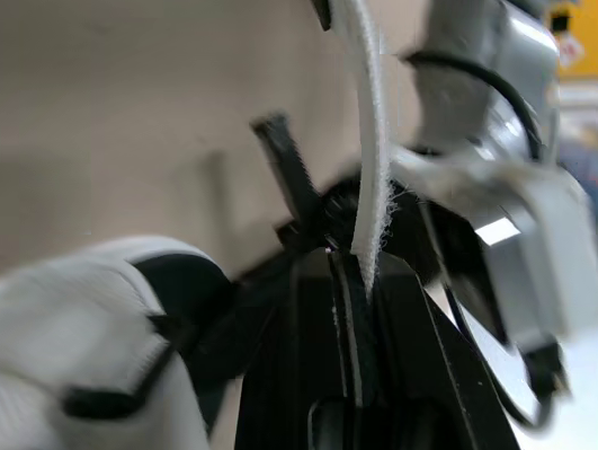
Where along the depth axis is the surface at column 256, row 360, counting from the camera? Roughly is fine.
Answer: 0.06 m.
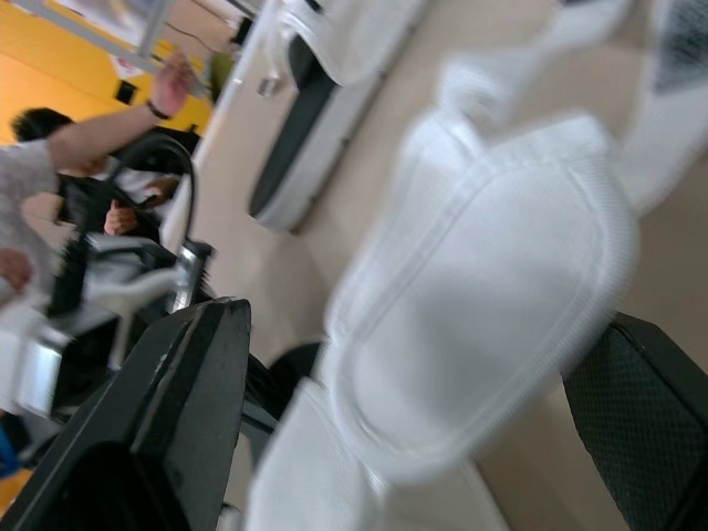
Where along the depth axis is the surface at column 618, row 426, counting from the camera? Roughly is fine.
Answer: 0.07 m.
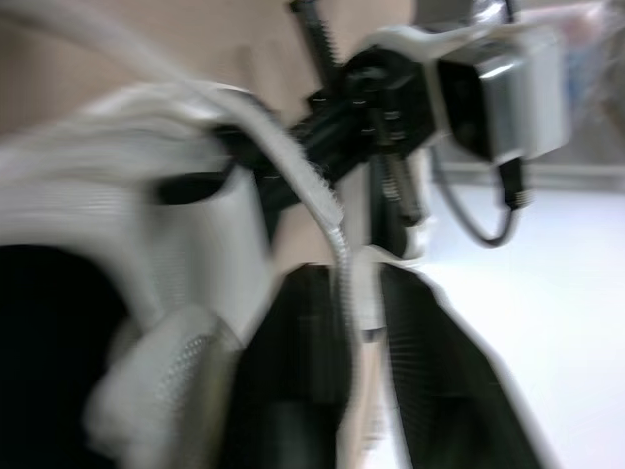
Where along the depth axis is the surface at column 377, row 107, counting from the camera? Roughly is fine.
Answer: 0.17 m.
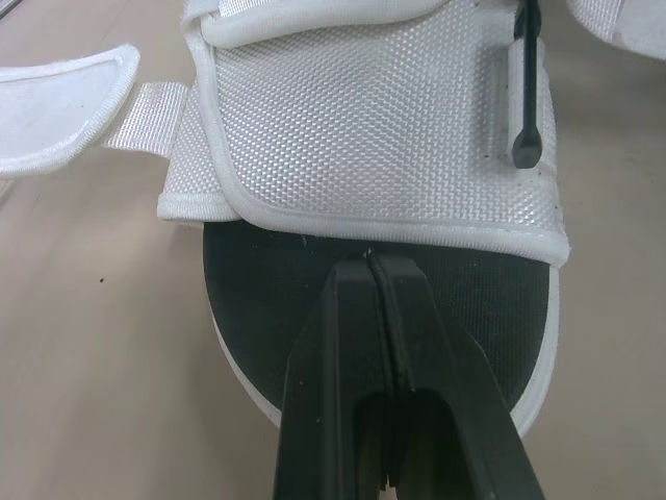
Where along the depth axis is the surface at column 389, row 163, counting from the camera? Roughly is fine.
Answer: 0.09 m.
